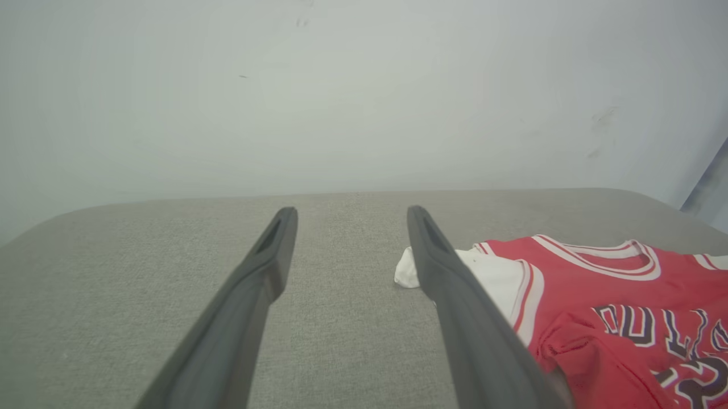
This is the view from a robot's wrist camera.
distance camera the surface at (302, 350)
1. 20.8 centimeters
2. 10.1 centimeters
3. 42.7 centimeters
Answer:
1.
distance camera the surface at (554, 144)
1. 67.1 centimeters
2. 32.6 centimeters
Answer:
1.
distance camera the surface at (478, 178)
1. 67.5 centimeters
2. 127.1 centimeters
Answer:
1.
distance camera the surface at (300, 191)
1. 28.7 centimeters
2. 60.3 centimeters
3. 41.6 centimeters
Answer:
2.
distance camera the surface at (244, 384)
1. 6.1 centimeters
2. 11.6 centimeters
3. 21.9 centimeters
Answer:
1.
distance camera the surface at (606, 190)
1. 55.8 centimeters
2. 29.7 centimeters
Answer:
1.
